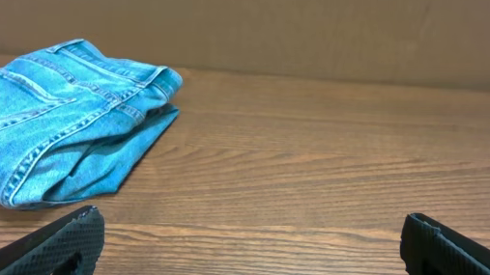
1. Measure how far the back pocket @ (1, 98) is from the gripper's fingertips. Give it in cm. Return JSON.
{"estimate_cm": 38.8}
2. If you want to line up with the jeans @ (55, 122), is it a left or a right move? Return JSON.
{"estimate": "left"}
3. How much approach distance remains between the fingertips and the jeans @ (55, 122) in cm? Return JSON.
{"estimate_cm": 20.3}
